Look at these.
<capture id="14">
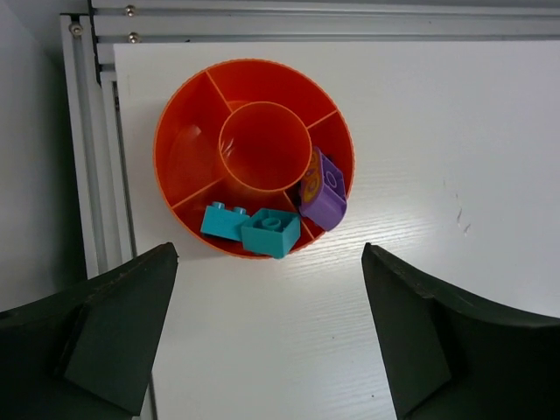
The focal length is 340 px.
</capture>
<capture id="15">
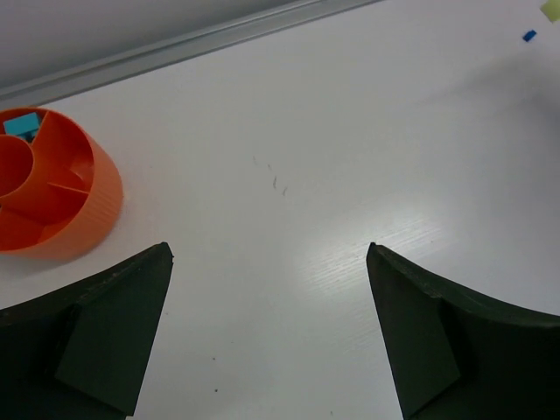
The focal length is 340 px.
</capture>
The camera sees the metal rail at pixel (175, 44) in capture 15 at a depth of 501 mm.
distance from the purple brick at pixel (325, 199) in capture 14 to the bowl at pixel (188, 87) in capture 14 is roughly 128 mm
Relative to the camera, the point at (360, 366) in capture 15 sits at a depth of 388 mm.
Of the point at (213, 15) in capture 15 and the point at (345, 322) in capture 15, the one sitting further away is the point at (213, 15) in capture 15.
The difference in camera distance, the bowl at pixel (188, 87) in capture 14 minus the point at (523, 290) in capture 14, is -158 mm.
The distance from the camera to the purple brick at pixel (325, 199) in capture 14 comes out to 231 mm.
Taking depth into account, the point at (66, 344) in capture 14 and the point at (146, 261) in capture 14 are 48 mm apart.
